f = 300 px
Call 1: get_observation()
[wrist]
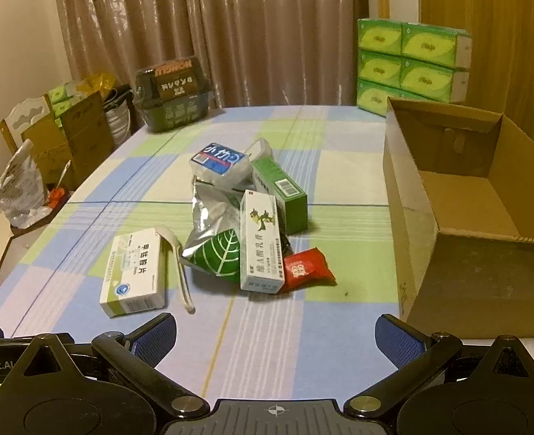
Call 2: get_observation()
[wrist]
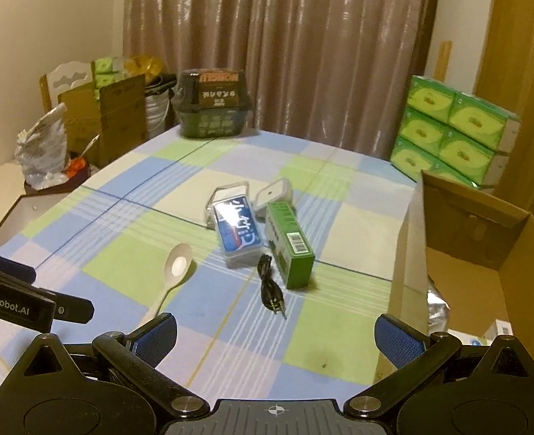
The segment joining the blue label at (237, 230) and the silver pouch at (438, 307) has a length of 26.5 cm.
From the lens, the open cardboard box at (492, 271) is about 42.4 cm away.
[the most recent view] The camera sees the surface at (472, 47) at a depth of 59.7 cm.
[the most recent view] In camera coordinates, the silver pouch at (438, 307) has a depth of 28.9 cm.
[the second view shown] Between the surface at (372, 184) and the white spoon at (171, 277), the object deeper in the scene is the surface at (372, 184).
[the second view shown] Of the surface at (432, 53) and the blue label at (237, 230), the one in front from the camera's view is the blue label at (237, 230).
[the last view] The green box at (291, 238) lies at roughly 37.1 cm from the camera.
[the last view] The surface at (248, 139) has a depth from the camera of 77.6 cm.
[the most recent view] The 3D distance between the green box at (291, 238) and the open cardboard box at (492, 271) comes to 37.7 cm.
